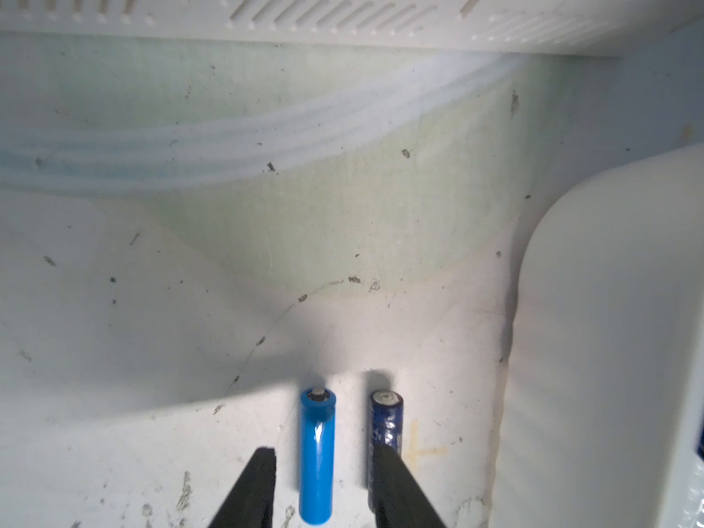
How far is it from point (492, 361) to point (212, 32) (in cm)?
15.5

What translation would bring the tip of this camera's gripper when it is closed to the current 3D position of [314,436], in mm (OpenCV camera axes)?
(-6, 6, 15)

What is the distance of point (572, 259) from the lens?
0.102 m

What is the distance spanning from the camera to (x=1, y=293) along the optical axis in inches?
3.38

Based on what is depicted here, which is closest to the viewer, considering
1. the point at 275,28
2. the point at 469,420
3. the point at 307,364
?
the point at 275,28

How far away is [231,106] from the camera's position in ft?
0.319

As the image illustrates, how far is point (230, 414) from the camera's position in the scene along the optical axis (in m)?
0.109

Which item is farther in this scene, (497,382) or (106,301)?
(497,382)

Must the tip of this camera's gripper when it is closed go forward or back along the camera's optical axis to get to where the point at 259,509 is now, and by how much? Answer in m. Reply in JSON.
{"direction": "back", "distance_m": 0.027}

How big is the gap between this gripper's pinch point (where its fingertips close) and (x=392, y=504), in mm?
31

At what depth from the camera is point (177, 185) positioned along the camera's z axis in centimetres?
9.6

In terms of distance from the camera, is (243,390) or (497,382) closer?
(243,390)

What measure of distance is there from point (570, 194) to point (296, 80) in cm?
10.8

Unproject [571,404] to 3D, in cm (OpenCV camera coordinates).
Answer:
(6.9, 4.2, 9.8)

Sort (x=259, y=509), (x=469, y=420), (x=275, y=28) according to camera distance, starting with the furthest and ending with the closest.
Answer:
(x=469, y=420) > (x=275, y=28) > (x=259, y=509)

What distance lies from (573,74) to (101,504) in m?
0.239

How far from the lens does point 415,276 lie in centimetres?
12.1

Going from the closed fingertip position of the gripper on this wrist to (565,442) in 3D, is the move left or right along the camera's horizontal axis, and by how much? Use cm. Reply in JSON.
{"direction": "right", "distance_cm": 7.7}

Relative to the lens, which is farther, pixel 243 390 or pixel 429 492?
pixel 429 492

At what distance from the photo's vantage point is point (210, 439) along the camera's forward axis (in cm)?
10.8

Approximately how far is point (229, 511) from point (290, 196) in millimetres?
86

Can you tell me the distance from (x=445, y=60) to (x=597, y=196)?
6.7cm

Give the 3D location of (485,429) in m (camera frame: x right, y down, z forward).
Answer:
(0.060, 0.071, 0.139)

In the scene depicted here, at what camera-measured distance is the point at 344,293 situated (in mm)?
114

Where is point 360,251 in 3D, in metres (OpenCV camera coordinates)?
(0.003, -0.004, 0.114)

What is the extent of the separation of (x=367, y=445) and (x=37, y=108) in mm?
162

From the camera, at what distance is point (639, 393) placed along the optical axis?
7.8cm
